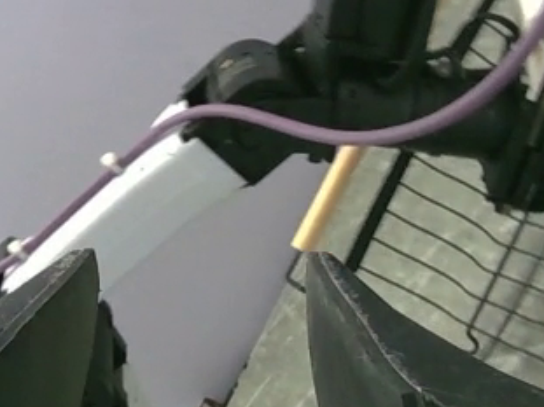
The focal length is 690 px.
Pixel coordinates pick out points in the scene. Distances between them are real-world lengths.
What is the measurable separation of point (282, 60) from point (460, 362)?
35.2cm

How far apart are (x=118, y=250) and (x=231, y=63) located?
0.469 feet

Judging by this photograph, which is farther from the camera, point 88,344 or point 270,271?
point 270,271

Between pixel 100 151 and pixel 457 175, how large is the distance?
436 millimetres

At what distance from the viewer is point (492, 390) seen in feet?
0.249

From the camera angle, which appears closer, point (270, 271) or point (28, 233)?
point (28, 233)

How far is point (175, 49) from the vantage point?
34.91 inches

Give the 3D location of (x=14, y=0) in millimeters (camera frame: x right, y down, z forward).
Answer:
(-309, -244, 795)

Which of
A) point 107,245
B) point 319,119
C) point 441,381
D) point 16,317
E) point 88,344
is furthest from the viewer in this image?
point 107,245

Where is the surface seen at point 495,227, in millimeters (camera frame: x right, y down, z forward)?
(217, 23, 688)

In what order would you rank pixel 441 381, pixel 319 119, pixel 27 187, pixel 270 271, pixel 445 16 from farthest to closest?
pixel 270 271 > pixel 445 16 > pixel 27 187 > pixel 319 119 > pixel 441 381

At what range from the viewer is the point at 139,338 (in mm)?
941

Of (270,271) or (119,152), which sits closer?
(119,152)

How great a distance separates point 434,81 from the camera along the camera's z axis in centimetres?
42.3

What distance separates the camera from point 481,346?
2.097ft

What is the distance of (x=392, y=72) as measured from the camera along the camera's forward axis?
423 millimetres

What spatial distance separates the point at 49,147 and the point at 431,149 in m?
0.556

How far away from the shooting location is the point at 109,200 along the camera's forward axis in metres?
0.432

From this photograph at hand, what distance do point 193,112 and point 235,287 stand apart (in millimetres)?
601

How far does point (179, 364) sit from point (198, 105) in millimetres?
641

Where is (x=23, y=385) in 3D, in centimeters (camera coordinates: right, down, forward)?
(-3.5, 2.5, 9.5)

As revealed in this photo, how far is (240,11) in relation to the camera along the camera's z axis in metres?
0.913

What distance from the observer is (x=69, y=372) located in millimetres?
121
